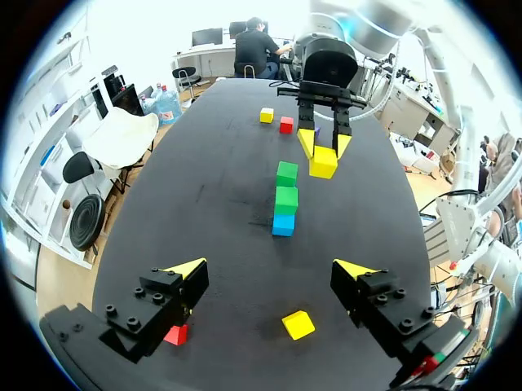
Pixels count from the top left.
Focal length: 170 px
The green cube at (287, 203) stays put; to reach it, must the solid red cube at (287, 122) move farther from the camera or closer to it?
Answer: Closer
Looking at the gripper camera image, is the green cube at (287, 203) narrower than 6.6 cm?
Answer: Yes
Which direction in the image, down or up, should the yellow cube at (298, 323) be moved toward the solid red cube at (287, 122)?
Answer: Up
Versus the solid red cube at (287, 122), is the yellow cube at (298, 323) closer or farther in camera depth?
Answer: Closer
